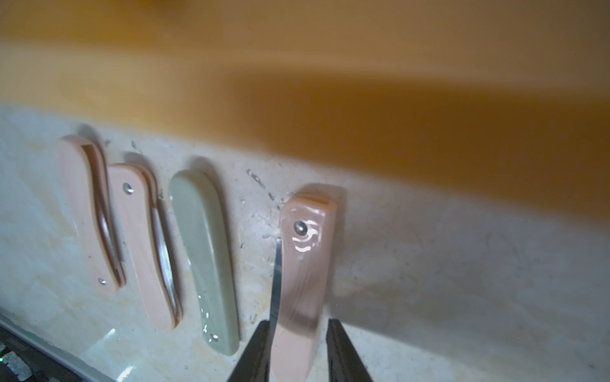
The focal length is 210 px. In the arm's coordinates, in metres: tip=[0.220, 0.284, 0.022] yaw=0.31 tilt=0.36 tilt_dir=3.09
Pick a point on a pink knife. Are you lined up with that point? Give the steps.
Pink knife: pixel (303, 271)
Where the gripper would land: (302, 320)
Offset right in the image: about 0.001 m
Offset up in the image: about 0.027 m
Image right, in the arm's axes = (cos(yaw), sin(yaw)) = (cos(0.31), sin(0.31)) = (0.952, 0.305)
Image up, in the arm's axes = (-sin(yaw), cos(yaw)) = (-0.305, 0.952)
Move = offset right * image right + offset up * image up = 0.001 * (0.952, 0.305) + 0.027 * (-0.305, 0.952) = (-0.007, 0.026) m
New position = tip + move = (0.220, 0.284) + (-0.007, 0.026) = (0.213, 0.310) m
Length of the move = sqrt((-0.007)^2 + 0.026^2) = 0.027 m
Lined up (within 0.02 m)? 0.027 >= 0.02, so no
